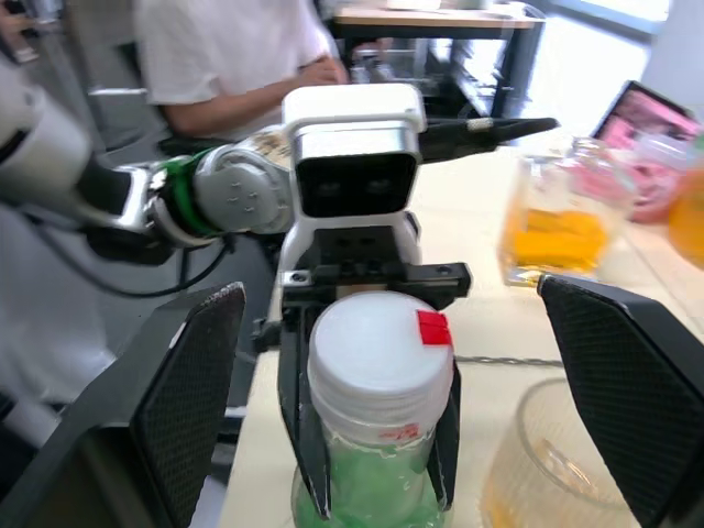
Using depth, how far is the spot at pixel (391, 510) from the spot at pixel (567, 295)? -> 3.2 in
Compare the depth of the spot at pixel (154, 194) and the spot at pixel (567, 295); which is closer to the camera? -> the spot at pixel (567, 295)
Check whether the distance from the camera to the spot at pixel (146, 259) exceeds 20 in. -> no
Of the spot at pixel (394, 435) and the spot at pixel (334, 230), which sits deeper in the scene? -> the spot at pixel (334, 230)
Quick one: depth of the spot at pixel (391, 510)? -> 4.9 in
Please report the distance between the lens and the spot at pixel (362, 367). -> 3.9 in
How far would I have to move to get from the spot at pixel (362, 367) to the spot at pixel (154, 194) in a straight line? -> 10.2 in
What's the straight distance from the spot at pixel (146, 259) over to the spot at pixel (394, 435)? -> 11.2 in
